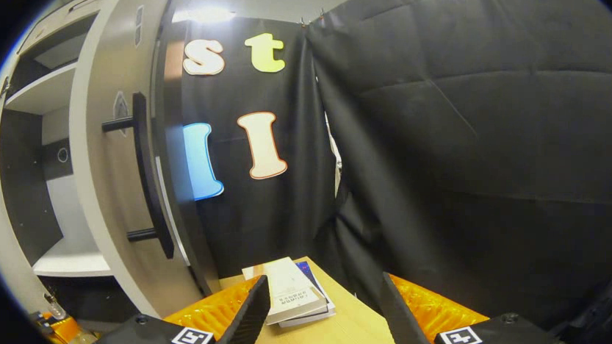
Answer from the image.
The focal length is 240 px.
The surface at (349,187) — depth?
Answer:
around 1021 mm
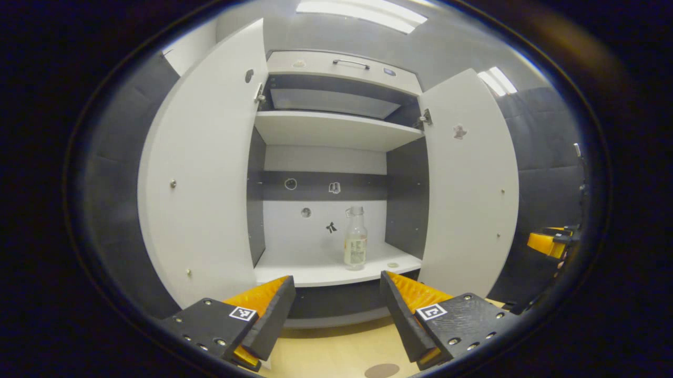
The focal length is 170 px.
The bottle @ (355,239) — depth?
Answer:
around 424 mm
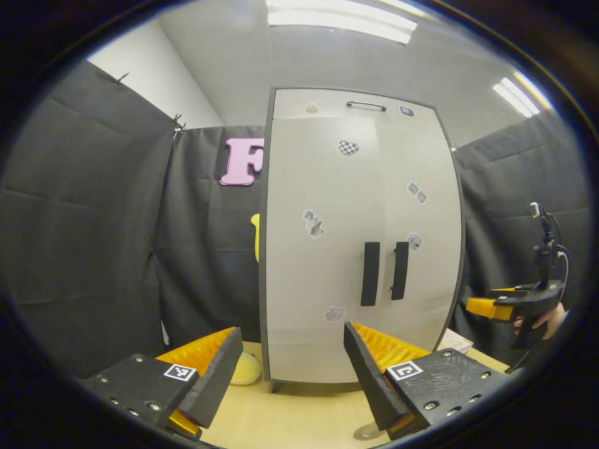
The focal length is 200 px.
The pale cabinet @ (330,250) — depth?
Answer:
around 431 mm
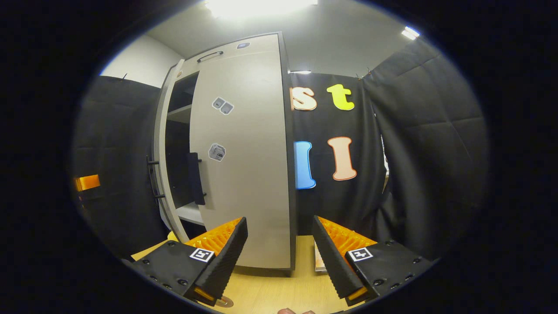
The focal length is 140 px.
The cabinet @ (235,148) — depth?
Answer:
around 305 mm
